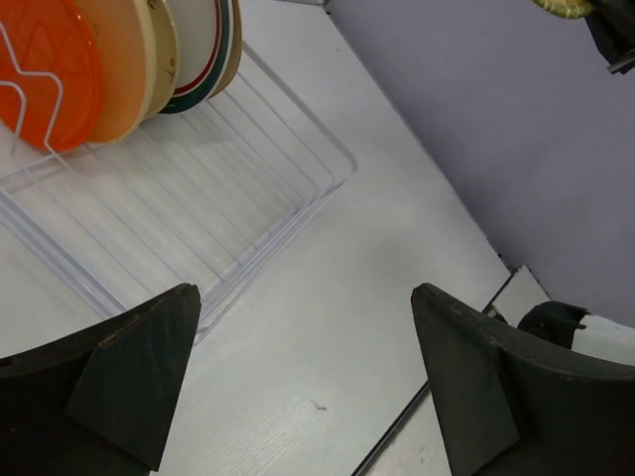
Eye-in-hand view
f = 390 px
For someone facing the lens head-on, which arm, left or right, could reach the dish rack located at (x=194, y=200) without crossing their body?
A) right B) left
A) right
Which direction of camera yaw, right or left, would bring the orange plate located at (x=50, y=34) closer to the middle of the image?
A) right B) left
B) left
